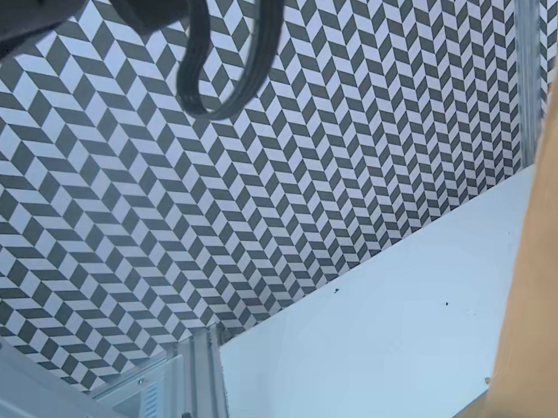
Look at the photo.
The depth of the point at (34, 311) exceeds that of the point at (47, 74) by 0.107 m.
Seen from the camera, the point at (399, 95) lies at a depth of 0.631 m.
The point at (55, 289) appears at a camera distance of 0.640 m.
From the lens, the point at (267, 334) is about 0.639 m away.
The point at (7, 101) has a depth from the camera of 0.543 m.
